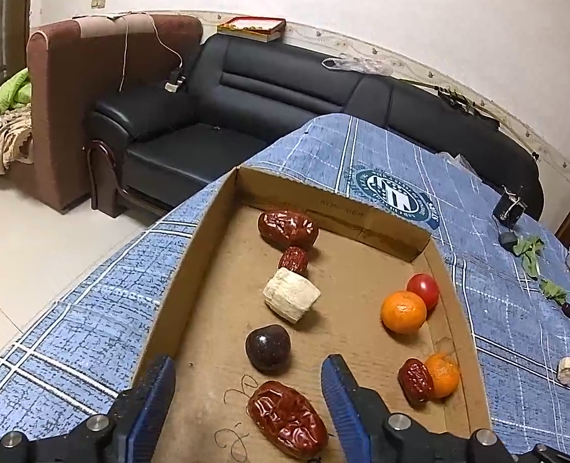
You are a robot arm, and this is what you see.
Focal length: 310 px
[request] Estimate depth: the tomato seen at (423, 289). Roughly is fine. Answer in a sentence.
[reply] From where the picture was taken, the tomato seen at (423, 289) is about 24 centimetres away.
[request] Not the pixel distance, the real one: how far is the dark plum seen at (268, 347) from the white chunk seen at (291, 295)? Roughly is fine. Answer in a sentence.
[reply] Measured point to point, the dark plum seen at (268, 347) and the white chunk seen at (291, 295) are 4 centimetres apart.
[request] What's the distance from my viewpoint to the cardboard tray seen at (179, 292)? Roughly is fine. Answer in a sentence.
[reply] The range from the camera to the cardboard tray seen at (179, 292) is 16 centimetres.
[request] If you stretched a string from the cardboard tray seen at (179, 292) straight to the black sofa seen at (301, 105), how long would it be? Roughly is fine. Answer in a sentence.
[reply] The cardboard tray seen at (179, 292) and the black sofa seen at (301, 105) are 133 centimetres apart.
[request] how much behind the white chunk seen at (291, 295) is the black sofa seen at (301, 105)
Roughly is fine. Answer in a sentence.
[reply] The black sofa seen at (301, 105) sits deeper in the scene than the white chunk seen at (291, 295), by 115 centimetres.
